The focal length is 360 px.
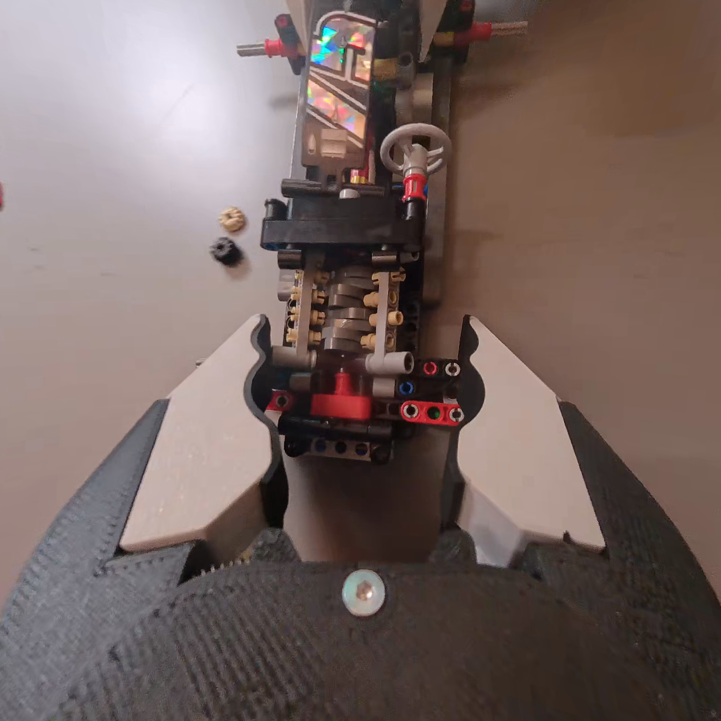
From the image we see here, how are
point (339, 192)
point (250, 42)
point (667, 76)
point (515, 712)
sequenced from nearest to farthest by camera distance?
point (515, 712) → point (339, 192) → point (667, 76) → point (250, 42)

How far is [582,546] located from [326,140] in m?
0.13

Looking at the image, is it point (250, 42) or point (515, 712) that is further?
point (250, 42)

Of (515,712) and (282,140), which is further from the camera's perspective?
(282,140)

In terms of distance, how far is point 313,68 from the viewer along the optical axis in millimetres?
120

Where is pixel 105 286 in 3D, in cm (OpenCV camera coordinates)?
(-13.2, -3.8, 18.5)

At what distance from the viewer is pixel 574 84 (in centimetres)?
16.0

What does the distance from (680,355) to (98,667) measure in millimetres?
191

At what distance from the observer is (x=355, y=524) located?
0.15m

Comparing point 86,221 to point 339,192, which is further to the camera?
point 86,221

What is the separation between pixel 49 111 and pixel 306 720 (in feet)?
0.99

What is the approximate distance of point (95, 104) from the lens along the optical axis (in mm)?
201

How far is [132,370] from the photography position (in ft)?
0.58

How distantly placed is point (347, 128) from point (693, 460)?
178mm

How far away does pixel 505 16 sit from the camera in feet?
0.56

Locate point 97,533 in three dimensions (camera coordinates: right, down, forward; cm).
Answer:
(-4.5, 2.9, 6.2)

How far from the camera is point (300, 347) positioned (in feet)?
0.41

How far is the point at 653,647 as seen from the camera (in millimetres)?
49

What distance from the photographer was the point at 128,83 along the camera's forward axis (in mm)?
199

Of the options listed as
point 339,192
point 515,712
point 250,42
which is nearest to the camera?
point 515,712

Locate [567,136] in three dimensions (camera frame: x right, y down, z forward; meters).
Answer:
(0.095, -0.103, 0.158)

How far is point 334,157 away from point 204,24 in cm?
16.3

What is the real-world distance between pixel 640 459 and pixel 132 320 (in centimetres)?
23.6
